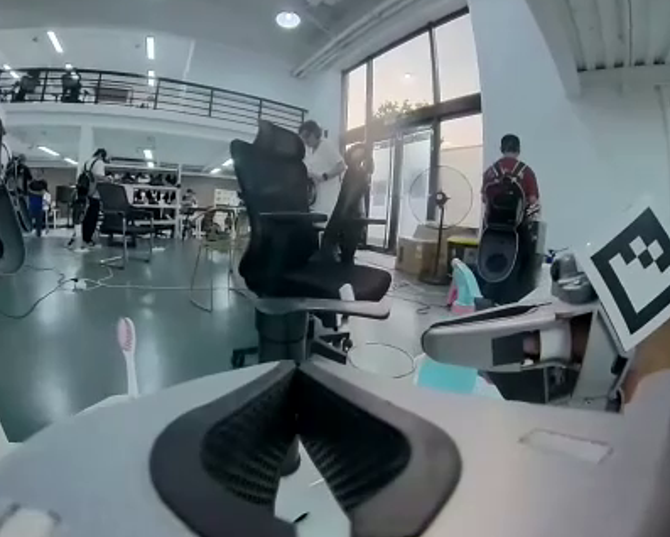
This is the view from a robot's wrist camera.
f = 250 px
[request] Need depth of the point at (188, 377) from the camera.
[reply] 94.0 cm
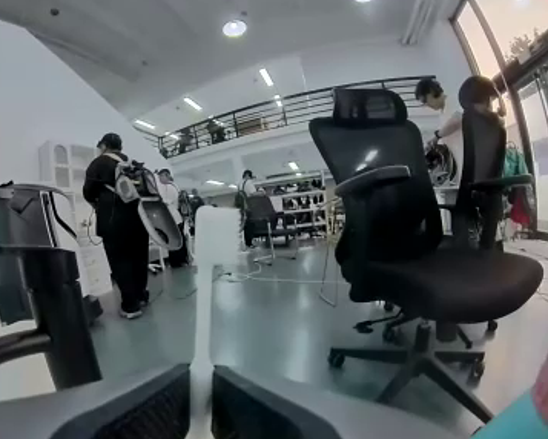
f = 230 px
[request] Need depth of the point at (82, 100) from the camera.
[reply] 237.1 cm
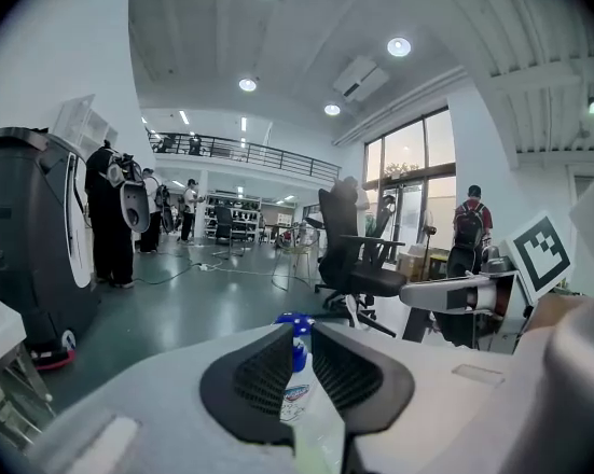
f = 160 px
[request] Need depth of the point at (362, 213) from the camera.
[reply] 216.4 cm
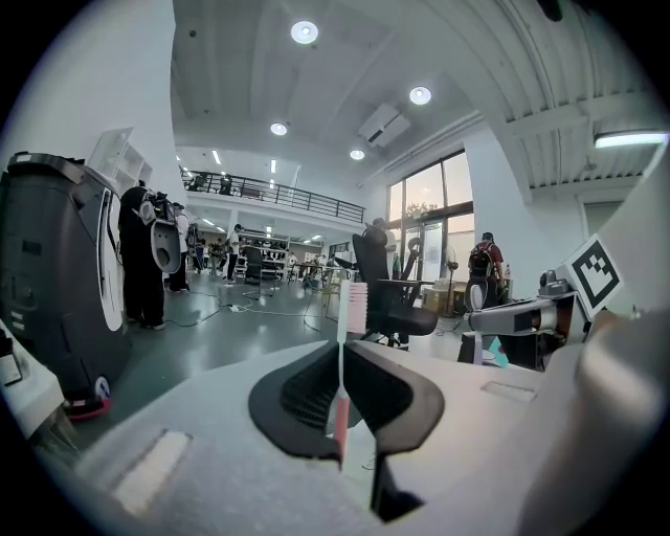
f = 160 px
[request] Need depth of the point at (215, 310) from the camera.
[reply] 174.2 cm
